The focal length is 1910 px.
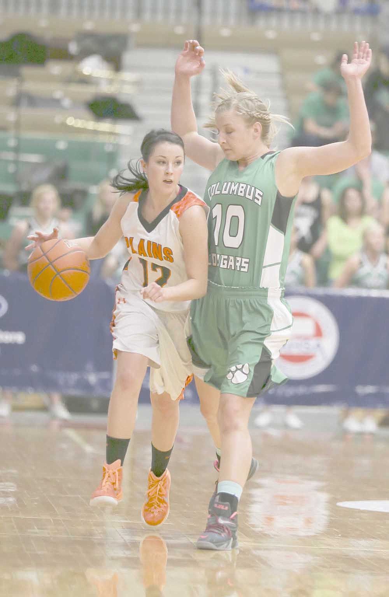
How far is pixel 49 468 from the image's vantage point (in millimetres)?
12063

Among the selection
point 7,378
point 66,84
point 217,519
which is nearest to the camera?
point 217,519

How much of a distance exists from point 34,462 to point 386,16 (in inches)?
850

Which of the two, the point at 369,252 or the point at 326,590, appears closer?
the point at 326,590

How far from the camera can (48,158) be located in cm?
2546

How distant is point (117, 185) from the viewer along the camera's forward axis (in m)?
8.72

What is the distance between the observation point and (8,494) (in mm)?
9870

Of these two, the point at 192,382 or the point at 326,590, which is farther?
the point at 192,382

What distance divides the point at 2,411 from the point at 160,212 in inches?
370

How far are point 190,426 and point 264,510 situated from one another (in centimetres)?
790

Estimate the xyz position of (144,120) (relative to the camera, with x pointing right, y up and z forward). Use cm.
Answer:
(-75, 270, 2884)

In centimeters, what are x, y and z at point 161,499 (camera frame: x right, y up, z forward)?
(-15, -91, 862)

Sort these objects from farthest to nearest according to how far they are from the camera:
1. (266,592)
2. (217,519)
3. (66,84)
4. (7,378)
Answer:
(66,84)
(7,378)
(217,519)
(266,592)

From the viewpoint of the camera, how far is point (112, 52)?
28.8 metres

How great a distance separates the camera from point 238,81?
8788 millimetres

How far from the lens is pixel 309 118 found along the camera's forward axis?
980 inches

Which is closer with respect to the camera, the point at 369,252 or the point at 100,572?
the point at 100,572

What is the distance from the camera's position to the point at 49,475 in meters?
11.5

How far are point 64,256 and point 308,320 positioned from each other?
9.05 metres

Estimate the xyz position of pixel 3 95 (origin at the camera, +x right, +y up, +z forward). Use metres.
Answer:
(-2.81, 2.99, 28.02)

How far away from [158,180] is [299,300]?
373 inches

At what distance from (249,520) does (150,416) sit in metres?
9.93

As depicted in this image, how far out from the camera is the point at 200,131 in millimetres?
25400
